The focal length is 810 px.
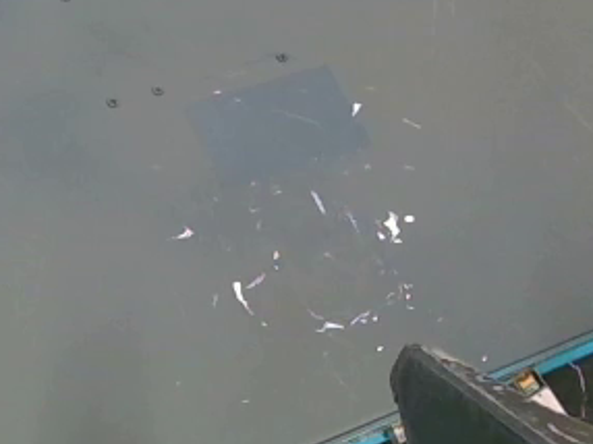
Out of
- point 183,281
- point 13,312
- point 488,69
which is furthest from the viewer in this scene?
point 488,69

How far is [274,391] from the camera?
1.084 feet

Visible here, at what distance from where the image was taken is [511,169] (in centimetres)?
41.3

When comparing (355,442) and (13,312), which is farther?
(355,442)

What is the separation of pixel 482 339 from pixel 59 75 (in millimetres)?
230

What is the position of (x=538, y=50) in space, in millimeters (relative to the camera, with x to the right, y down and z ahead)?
(127, -91, 457)

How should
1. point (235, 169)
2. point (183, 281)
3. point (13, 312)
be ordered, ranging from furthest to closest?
point (235, 169) > point (183, 281) > point (13, 312)

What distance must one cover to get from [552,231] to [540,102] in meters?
0.076

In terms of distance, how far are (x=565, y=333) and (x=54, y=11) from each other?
0.941 feet

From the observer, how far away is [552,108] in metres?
0.438

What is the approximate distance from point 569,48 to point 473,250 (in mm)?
146

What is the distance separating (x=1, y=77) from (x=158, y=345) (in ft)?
0.505

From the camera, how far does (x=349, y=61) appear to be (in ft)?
1.398

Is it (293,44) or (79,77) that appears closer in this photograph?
(79,77)

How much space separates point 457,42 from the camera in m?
0.448

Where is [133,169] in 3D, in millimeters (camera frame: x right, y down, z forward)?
(-75, -24, 367)

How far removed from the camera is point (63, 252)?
0.338 m

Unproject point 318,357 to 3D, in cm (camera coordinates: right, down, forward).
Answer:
(0.9, 5.7, 34.2)

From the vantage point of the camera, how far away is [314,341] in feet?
1.132

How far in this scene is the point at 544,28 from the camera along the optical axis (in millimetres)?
466

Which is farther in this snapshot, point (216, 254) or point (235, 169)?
point (235, 169)

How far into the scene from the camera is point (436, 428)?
0.442 ft

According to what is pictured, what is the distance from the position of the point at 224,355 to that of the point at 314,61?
0.168 meters
